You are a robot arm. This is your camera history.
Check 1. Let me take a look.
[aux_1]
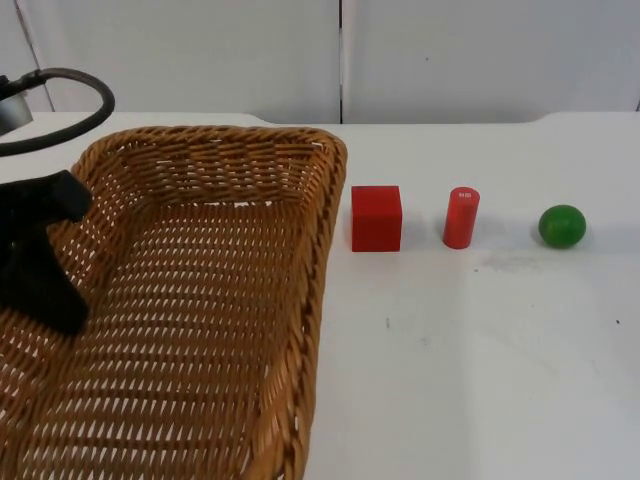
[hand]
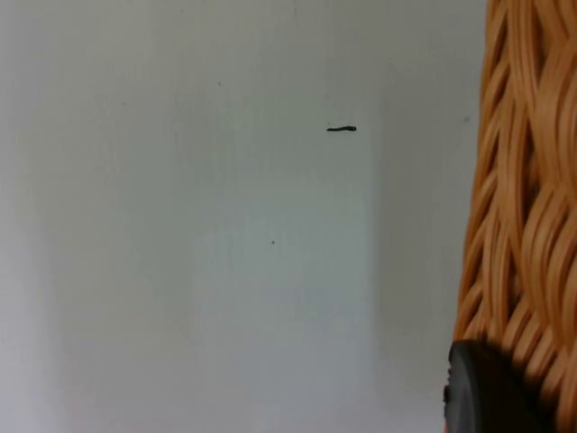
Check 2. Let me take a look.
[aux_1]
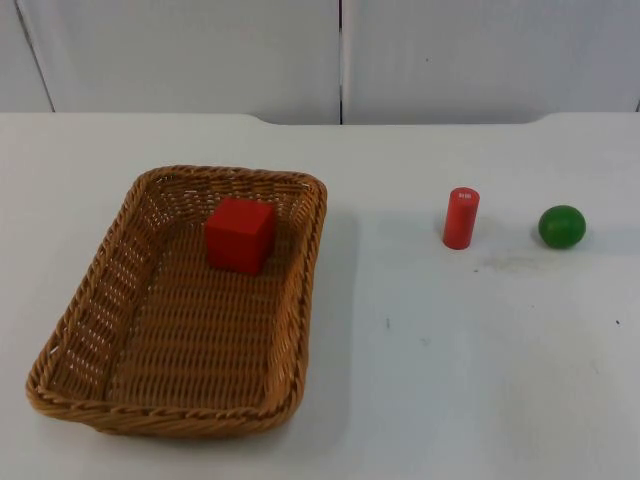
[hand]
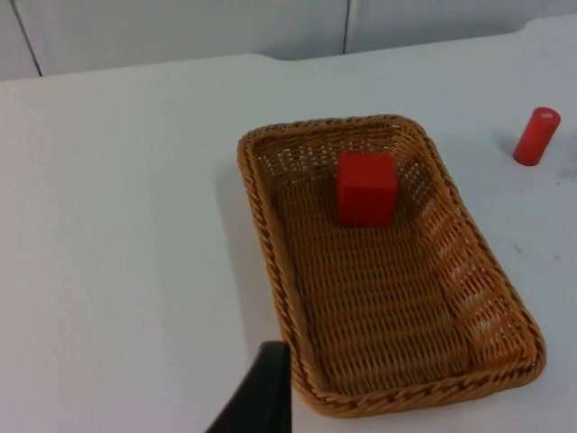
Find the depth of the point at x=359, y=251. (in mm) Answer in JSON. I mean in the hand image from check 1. {"value_mm": 255}
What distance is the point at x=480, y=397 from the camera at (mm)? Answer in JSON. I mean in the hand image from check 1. {"value_mm": 116}
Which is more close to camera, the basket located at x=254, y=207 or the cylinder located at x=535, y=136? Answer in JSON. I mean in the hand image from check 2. {"value": "basket"}
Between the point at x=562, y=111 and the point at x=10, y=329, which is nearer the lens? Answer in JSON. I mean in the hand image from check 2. {"value": "point at x=10, y=329"}
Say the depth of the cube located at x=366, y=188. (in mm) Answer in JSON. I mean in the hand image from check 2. {"value_mm": 487}
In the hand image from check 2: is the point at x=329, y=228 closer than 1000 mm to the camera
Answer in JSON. {"value": true}
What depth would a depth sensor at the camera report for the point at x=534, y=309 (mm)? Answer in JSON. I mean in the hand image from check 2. {"value_mm": 492}
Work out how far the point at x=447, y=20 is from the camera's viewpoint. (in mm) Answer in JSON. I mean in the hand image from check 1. {"value_mm": 240}
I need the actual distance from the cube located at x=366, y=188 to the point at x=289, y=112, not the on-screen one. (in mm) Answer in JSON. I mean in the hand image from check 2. {"value_mm": 214}
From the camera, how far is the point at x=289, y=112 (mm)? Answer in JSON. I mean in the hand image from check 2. {"value_mm": 662}
